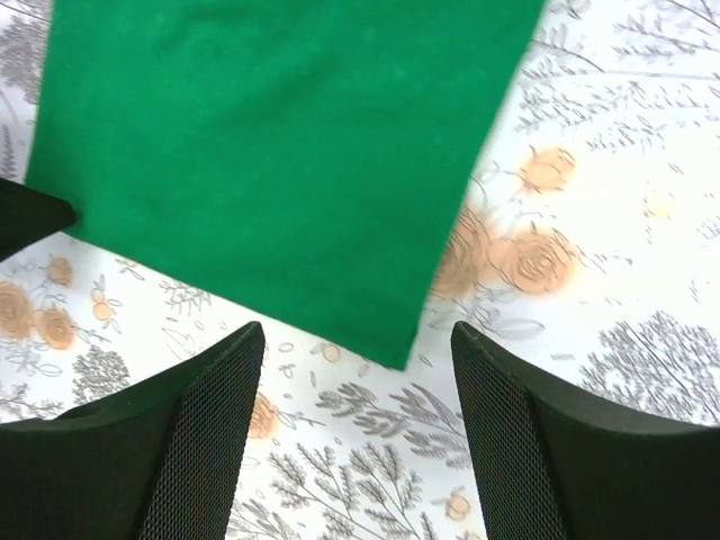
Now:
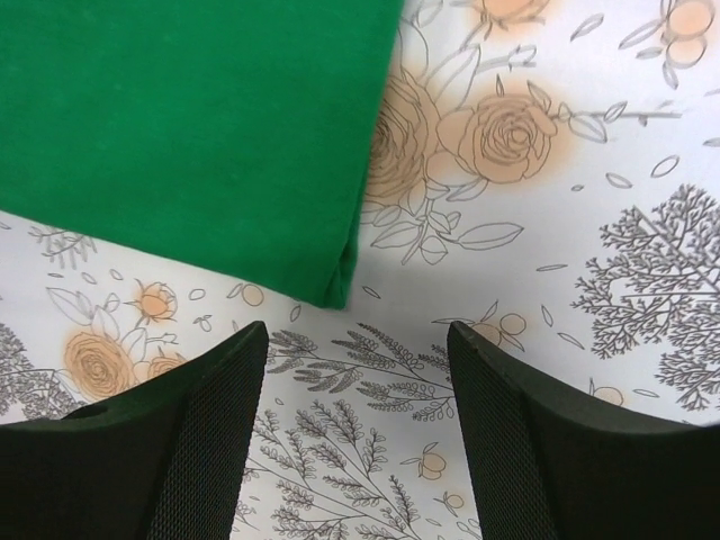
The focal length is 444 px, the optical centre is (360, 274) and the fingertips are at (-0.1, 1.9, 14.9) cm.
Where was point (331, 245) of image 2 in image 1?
[399, 319]
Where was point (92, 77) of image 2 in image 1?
[247, 187]
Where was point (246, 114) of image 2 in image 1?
[354, 225]
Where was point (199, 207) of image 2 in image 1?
[305, 284]
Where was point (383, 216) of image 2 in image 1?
[441, 306]
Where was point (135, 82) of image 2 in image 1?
[277, 194]
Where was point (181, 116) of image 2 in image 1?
[306, 220]
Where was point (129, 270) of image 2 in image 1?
[234, 323]
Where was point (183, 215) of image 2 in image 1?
[291, 288]
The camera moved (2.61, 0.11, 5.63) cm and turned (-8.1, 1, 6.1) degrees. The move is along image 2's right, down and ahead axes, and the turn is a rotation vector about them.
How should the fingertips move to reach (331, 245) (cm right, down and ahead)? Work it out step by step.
In image 1: (399, 319)
Lens distortion: small
With the camera's turn undone = (399, 319) rotated by (8.1, -1, -6.1) degrees = (392, 252)
Disparity in x = 392 - 331 = 61 px
Pixels from centre = 392 - 360 = 32 px
Depth = (focal length * move right - pixels from centre * move ahead) / disparity = (444 * 2.61 - 32 * 5.63) / 61 = (1158.84 - 180.16) / 61 = 978.68 / 61 = 16.0 cm
Right of the camera = (x - centre x) * depth / focal length = (331 - 360) * 16.0 / 444 = -1.0 cm
Down from the camera = (y - centre y) * depth / focal length = (245 - 274) * 16.0 / 444 = -1.0 cm
Offset = (right, down, depth) - fingertips = (-1.0, -1.0, 16.0) - (-0.1, 1.9, 14.9) = (-0.9, -2.9, 1.1) cm
If I closed now, would that point be between the fingertips? no
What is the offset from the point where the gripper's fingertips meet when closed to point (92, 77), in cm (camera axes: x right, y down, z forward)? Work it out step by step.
In image 1: (247, 187)
Lens distortion: small
With the camera's turn undone = (247, 187) rotated by (8.1, -1, -6.1) degrees = (222, 133)
Disparity in x = 222 - 92 = 130 px
Pixels from centre = 222 - 360 = -138 px
Depth = (focal length * move right - pixels from centre * move ahead) / disparity = (444 * 2.61 - (-138) * 5.63) / 130 = (1158.84 - (-776.94)) / 130 = 1935.78 / 130 = 14.9 cm
Right of the camera = (x - centre x) * depth / focal length = (92 - 360) * 14.9 / 444 = -9.0 cm
Down from the camera = (y - centre y) * depth / focal length = (77 - 274) * 14.9 / 444 = -6.6 cm
Offset = (right, down, depth) - fingertips = (-9.0, -6.6, 14.9) - (-0.1, 1.9, 14.9) = (-8.9, -8.5, 0.0) cm
If I closed now, would that point be between the fingertips? no
